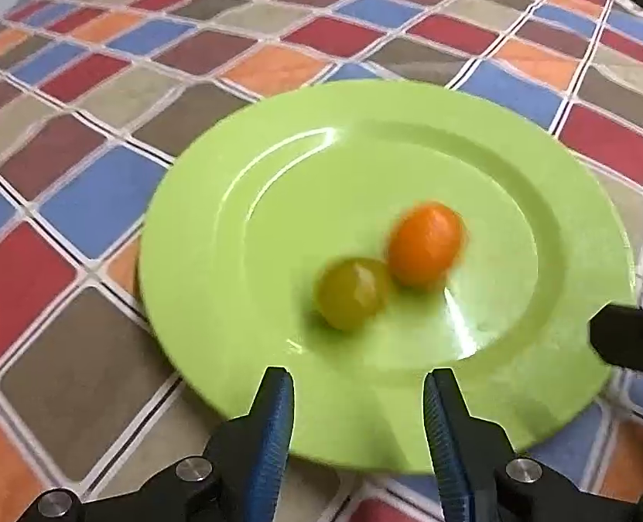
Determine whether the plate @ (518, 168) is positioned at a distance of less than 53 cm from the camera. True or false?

true

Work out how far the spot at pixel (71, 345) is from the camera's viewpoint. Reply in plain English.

Around 18.6 cm.

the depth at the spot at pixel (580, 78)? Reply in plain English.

Around 32.7 cm.

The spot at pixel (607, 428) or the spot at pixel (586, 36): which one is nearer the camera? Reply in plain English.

The spot at pixel (607, 428) sits closer.

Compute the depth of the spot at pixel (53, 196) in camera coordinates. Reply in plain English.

It's 24.7 cm away.

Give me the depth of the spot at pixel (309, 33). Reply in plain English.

36.3 cm.

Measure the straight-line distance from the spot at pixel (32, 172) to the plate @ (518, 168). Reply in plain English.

They're about 29.2 cm apart.

